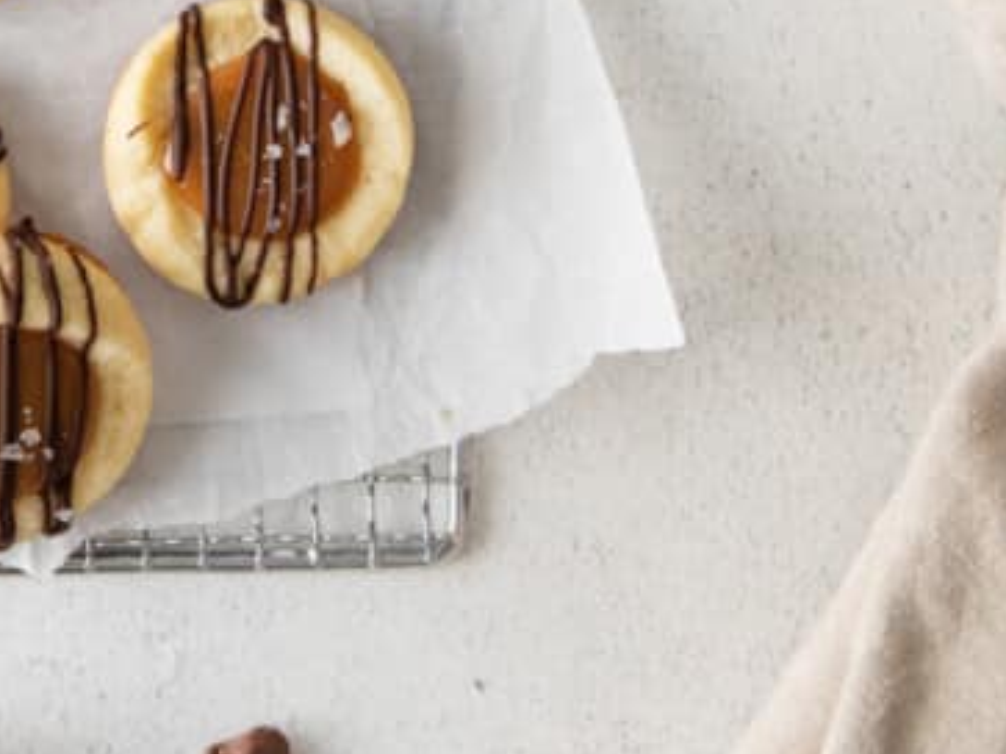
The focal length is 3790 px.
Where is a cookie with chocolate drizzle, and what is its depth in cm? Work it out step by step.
Location: (259, 148)
Edges: (189, 289), (322, 6)
Apparent size = sqrt((322 - 189)^2 + (289 - 6)^2) = 313 px
Physical size: about 4.9 cm
Depth = focal length * physical size / apparent size = 3790 * 4.9 / 313 = 59.3 cm
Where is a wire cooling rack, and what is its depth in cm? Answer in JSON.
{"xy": [333, 514], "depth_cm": 61.4}
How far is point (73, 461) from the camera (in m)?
0.586
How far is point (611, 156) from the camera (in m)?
0.605
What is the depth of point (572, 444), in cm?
61.5
